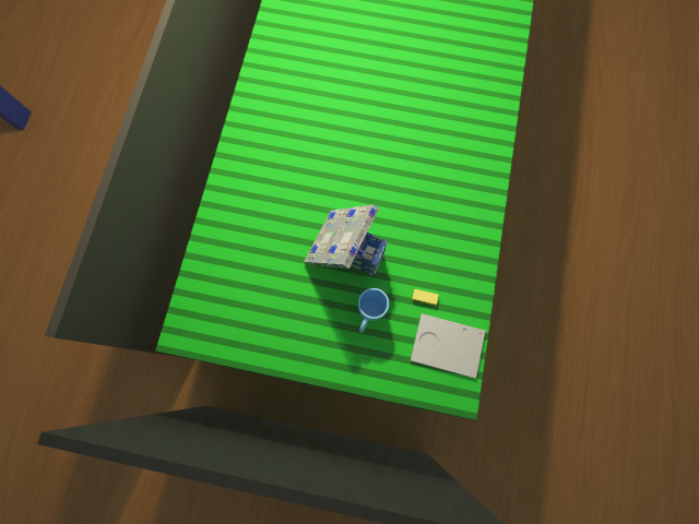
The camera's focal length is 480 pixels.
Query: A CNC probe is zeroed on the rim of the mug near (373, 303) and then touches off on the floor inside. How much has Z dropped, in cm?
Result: 7.9 centimetres
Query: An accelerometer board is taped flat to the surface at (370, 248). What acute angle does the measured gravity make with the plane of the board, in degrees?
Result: 90°
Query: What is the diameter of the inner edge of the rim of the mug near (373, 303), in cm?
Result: 6.5 centimetres
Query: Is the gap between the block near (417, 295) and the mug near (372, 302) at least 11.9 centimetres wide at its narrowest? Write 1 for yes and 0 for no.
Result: 0
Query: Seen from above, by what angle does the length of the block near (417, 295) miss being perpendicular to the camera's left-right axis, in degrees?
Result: 76°
